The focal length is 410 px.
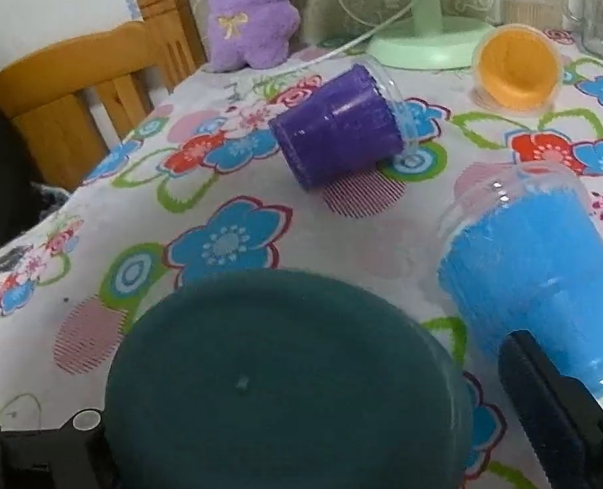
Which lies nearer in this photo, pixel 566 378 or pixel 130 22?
pixel 566 378

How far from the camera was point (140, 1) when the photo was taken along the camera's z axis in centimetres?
52.4

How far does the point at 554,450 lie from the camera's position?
71 millimetres

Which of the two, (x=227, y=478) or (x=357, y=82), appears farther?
(x=357, y=82)

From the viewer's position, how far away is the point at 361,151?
249 mm

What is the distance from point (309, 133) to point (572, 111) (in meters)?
0.232

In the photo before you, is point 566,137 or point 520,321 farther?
point 566,137

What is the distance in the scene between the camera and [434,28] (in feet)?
1.369

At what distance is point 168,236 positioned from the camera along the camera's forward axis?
0.278 meters

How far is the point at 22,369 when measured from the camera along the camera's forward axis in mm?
216

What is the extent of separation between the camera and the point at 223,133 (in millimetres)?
380

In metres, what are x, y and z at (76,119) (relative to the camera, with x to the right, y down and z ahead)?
(-0.475, -0.249, 0.733)

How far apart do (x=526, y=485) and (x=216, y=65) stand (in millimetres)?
575

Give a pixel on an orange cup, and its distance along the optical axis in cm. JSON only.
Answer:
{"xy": [516, 69], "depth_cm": 30.9}

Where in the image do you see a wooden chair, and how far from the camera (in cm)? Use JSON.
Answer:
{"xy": [76, 89], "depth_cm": 67.6}

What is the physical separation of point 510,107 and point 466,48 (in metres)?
0.130

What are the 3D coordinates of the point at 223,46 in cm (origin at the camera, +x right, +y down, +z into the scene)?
(-11.2, -26.3, 50.1)

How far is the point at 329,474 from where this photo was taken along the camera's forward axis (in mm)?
56

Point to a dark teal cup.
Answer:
[283,414]

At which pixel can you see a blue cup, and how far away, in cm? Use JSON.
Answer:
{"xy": [543, 274], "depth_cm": 10.9}

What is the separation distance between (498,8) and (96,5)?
677 mm

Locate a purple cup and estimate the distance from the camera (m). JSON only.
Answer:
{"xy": [336, 132], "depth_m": 0.241}
